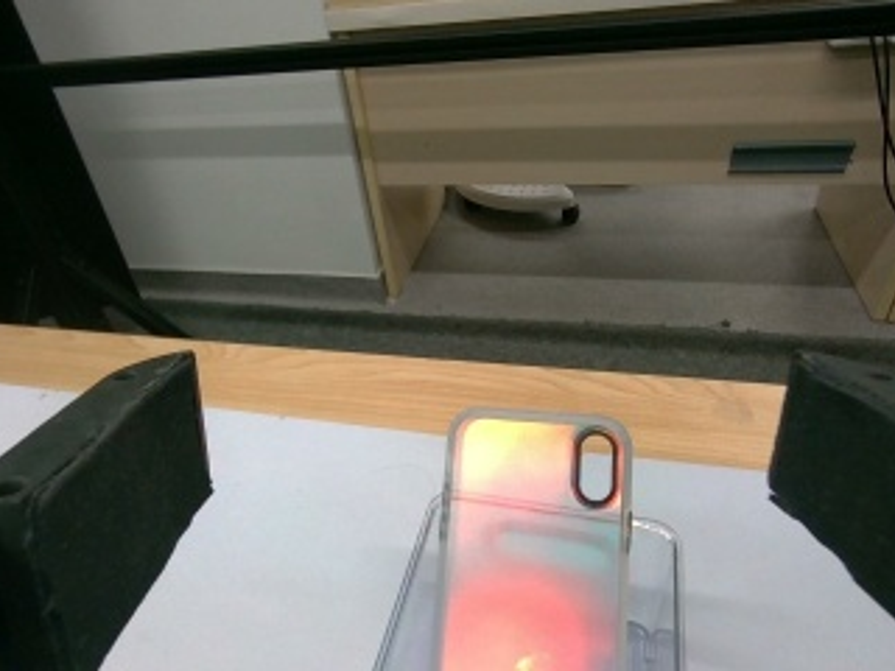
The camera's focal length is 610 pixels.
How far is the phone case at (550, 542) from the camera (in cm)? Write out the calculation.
Real size ≈ 7.2 cm
Edge pixels: (443, 540), (627, 544)
Size in pixels = √((627 − 443)² + (544 − 540)²) = 184 px
Distance = focal length × real size / size in pixels = 610 × 7.2 / 184 = 23.9 cm
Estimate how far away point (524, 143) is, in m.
1.33
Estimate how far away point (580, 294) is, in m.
1.60
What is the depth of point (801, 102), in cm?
113.4
